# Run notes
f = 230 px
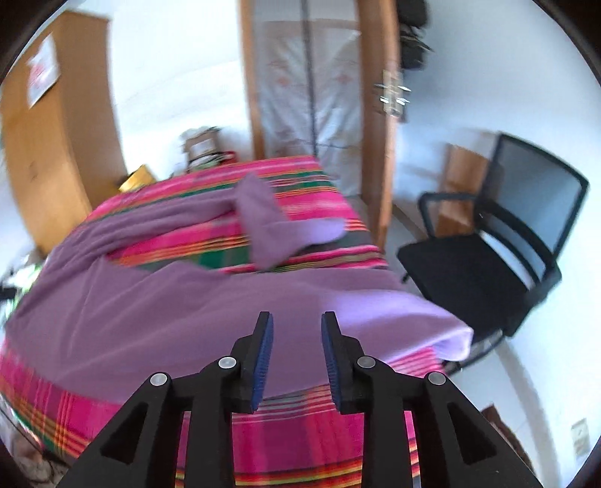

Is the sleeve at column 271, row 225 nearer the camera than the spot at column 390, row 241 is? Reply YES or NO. YES
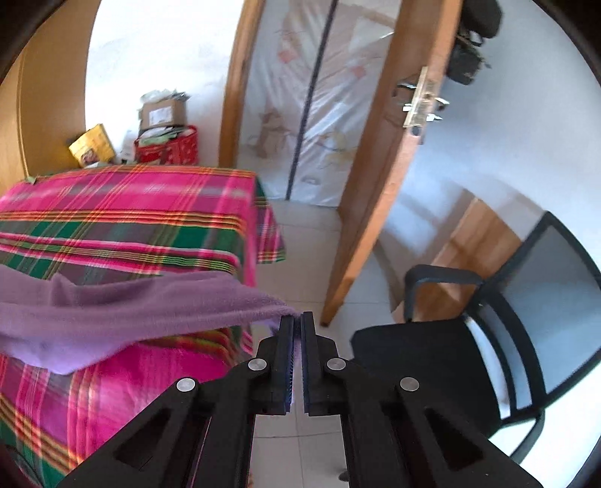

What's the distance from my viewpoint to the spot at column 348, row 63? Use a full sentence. The camera is separated from the spot at column 348, row 63 by 101.3 cm.
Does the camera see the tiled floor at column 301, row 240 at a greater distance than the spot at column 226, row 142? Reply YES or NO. YES
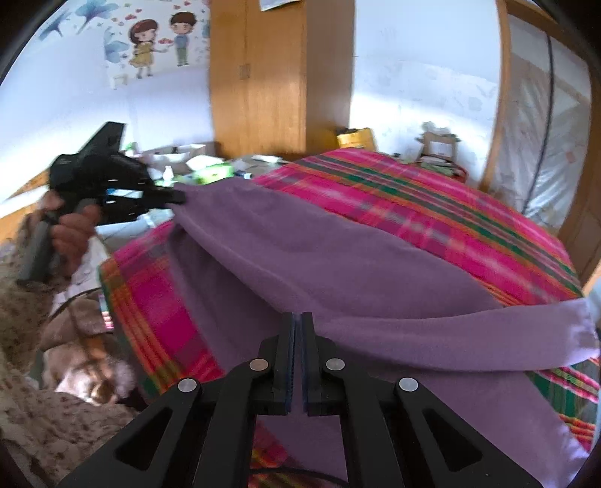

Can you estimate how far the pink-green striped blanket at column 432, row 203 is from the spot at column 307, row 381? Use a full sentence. The estimated distance from the pink-green striped blanket at column 432, row 203 to the spot at column 307, row 381 is 42.9 cm.
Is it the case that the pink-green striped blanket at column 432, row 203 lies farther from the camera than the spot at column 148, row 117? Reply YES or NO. NO
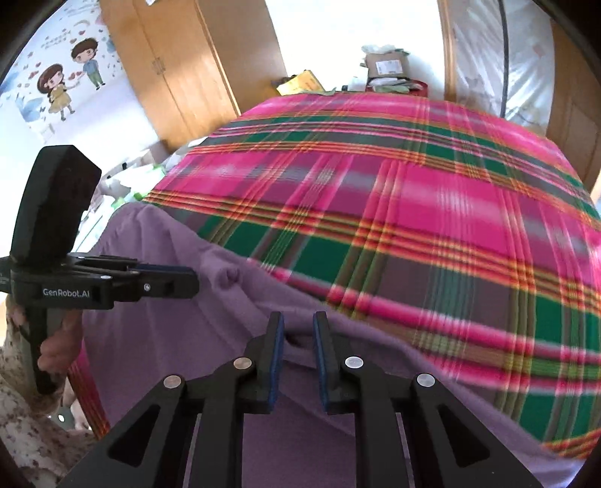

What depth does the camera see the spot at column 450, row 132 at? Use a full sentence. Along the camera's viewing axis, the spot at column 450, row 132 is 25.7 cm out.
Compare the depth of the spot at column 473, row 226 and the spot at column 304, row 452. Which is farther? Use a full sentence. Out of the spot at column 473, row 226 and the spot at column 304, row 452, the one further from the camera is the spot at column 473, row 226.
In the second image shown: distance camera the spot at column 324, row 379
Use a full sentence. The depth of the spot at column 324, row 379 is 7.4 cm.
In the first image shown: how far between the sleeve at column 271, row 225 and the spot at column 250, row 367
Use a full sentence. The estimated distance from the spot at column 250, row 367 to the sleeve at column 271, row 225 is 21.2 cm.
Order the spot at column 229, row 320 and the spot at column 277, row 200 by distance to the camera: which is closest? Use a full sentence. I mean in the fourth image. Looking at the spot at column 229, row 320 and the spot at column 277, row 200, the camera sits closer to the spot at column 229, row 320.
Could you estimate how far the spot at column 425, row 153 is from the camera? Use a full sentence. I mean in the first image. The spot at column 425, row 153 appears at a camera distance of 114.0 cm.
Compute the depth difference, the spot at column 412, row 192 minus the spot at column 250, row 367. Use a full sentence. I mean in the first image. The depth gap between the spot at column 250, row 367 and the farther spot at column 412, row 192 is 132.8 cm.
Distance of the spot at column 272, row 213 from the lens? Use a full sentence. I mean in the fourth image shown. The range from the camera to the spot at column 272, row 213 is 22.1 cm.
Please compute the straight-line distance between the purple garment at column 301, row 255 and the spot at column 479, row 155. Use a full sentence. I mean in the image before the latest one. The straight-line distance between the purple garment at column 301, row 255 and the spot at column 479, row 155 is 142.8 cm.
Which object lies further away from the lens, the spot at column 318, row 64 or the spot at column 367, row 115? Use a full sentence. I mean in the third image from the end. Of the spot at column 318, row 64 and the spot at column 367, row 115, the one with the larger depth is the spot at column 367, row 115.
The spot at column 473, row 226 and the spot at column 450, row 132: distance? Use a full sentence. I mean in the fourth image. The Euclidean distance from the spot at column 473, row 226 to the spot at column 450, row 132 measures 20.7 cm.
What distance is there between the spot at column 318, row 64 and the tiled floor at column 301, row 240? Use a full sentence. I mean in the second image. The vector from the spot at column 318, row 64 to the tiled floor at column 301, row 240 has a length of 111.4 cm.
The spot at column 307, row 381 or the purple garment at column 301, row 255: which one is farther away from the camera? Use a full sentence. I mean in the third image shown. Out of the spot at column 307, row 381 and the purple garment at column 301, row 255, the one further from the camera is the purple garment at column 301, row 255.
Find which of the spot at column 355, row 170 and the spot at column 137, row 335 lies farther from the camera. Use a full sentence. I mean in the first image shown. Of the spot at column 355, row 170 and the spot at column 137, row 335, the one with the larger depth is the spot at column 355, row 170.
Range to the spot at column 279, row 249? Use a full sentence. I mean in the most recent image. The distance between the lens and the spot at column 279, row 249 is 19.1 cm.
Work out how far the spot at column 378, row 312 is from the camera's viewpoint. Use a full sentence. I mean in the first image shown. The distance between the lens and the spot at column 378, row 312 is 18.9 cm.
